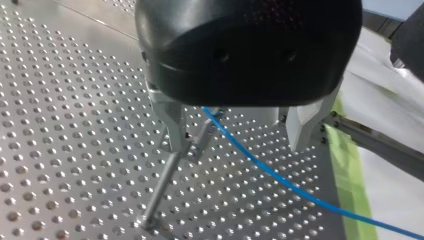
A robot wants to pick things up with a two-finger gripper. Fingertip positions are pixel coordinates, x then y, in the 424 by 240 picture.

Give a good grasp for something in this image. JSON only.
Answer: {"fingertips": [[252, 178], [255, 151]]}

